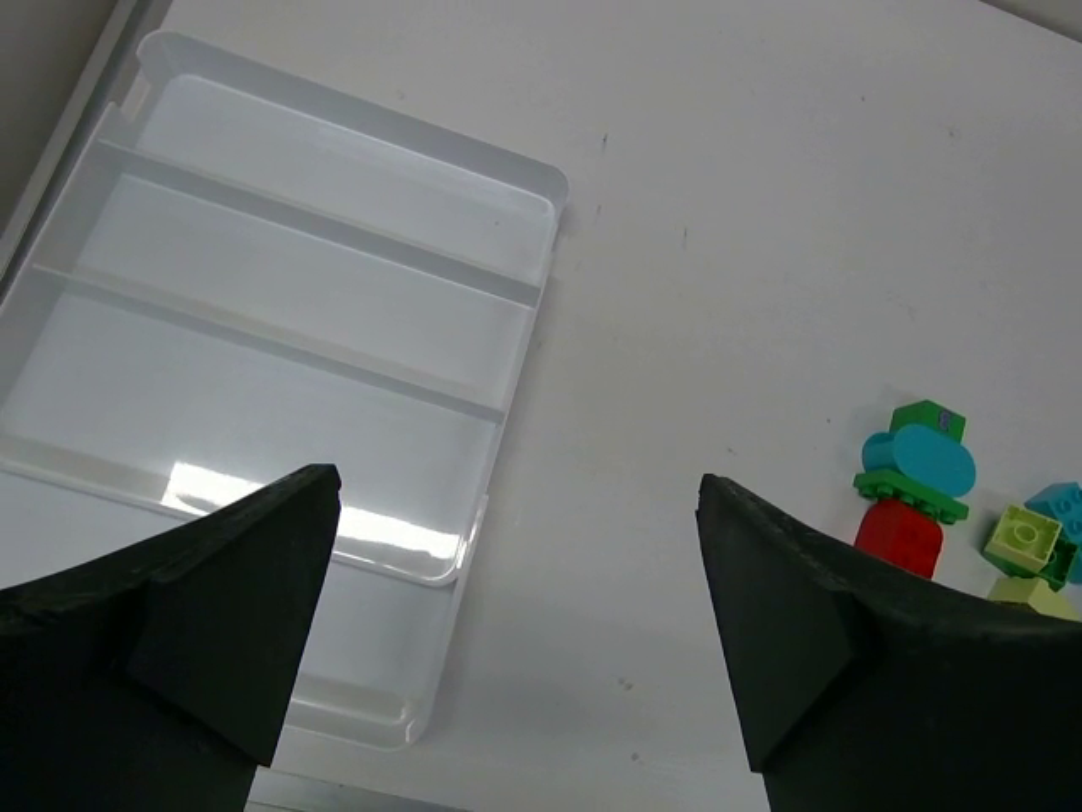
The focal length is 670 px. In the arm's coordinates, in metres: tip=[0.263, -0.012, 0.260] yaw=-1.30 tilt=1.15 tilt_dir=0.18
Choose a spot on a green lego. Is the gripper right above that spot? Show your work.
Green lego: pixel (885, 482)
Spot straight below the gripper: (439, 547)
Gap right in the picture ≈ 0.279 m
Gap up in the picture ≈ 0.045 m
Picture right, in the arm's axes = (cos(yaw), sin(yaw)) = (cos(-1.30), sin(-1.30)) = (0.267, -0.964)
Picture up, in the arm's axes = (-sin(yaw), cos(yaw)) = (0.964, 0.267)
Move = gap right × picture right + gap up × picture up = 0.279 × (0.267, -0.964) + 0.045 × (0.964, 0.267) = (0.118, -0.257) m
New position = tip + move = (0.263, -0.012) + (0.118, -0.257) = (0.381, -0.269) m
Length of the move = √(0.118² + (-0.257)²) = 0.283 m
Lined up (within 0.02 m)? 0.283 ≥ 0.02, so no
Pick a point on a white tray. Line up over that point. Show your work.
White tray: pixel (279, 274)
Spot straight below the gripper: (439, 547)
Gap right in the picture ≈ -0.104 m
Gap up in the picture ≈ 0.157 m
Picture right, in the arm's axes = (cos(yaw), sin(yaw)) = (cos(-1.30), sin(-1.30)) = (0.267, -0.964)
Picture up, in the arm's axes = (-sin(yaw), cos(yaw)) = (0.964, 0.267)
Move = gap right × picture right + gap up × picture up = -0.104 × (0.267, -0.964) + 0.157 × (0.964, 0.267) = (0.124, 0.142) m
New position = tip + move = (0.263, -0.012) + (0.124, 0.142) = (0.387, 0.130) m
Length of the move = √(0.124² + 0.142²) = 0.189 m
Lined up already (within 0.02 m)? 0.189 ≥ 0.02, so no
